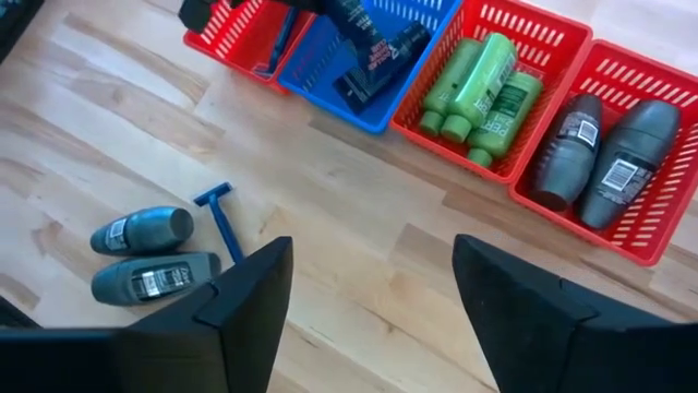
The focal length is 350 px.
The camera's distance to the blue-handled razor at [221, 222] comes out to 35.3 centimeters.
The camera's distance to the pale wooden table at [360, 285] comes out to 33.3 centimeters.
The camera's distance to the spot at [522, 114] comes out to 31.3 centimeters.
The camera's distance to the spot at [349, 293] comes out to 33.3 centimeters.
